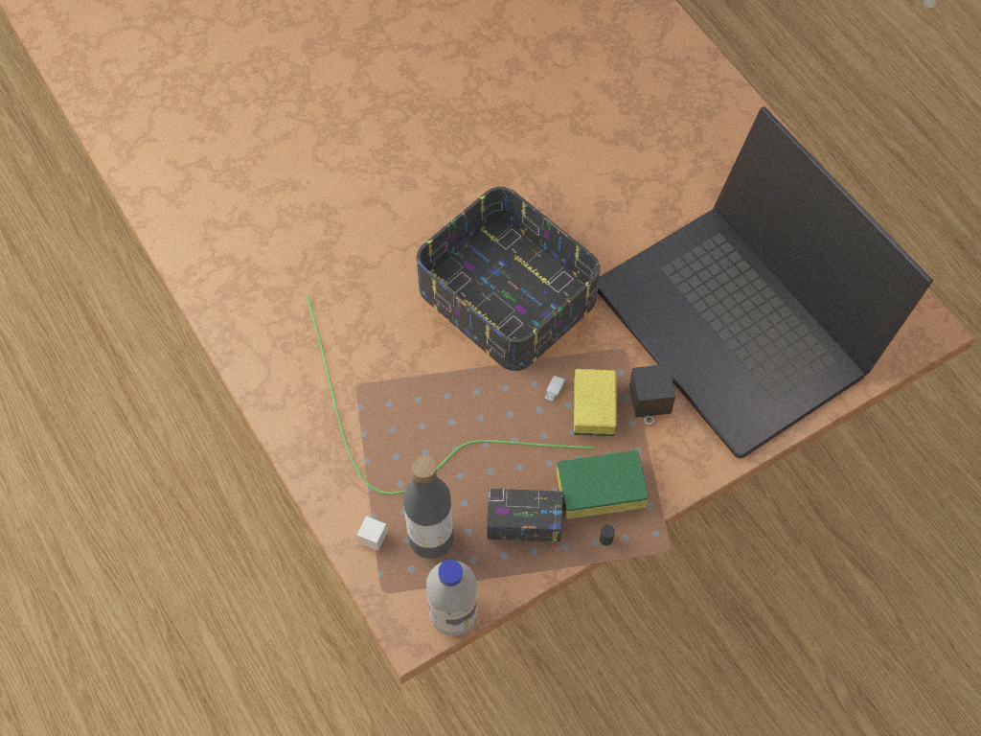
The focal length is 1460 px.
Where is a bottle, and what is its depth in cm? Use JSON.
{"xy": [427, 510], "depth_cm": 181.4}
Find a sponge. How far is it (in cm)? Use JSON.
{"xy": [595, 402], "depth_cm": 202.0}
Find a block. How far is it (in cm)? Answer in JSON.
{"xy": [372, 533], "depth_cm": 193.3}
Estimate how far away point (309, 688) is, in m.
2.559
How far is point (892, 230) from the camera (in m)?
3.010
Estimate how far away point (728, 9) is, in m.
3.292
